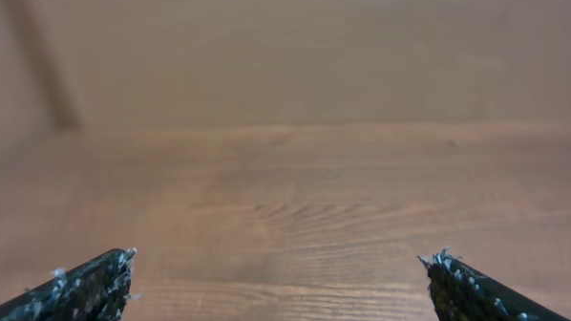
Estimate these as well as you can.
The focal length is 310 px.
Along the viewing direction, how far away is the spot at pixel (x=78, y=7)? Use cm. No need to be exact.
55
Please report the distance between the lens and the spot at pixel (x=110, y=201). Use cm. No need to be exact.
44
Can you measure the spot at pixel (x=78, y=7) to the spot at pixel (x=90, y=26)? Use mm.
34
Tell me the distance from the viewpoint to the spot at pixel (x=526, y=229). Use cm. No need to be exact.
35
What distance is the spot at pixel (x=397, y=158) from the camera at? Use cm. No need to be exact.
49
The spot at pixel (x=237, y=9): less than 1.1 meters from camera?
yes
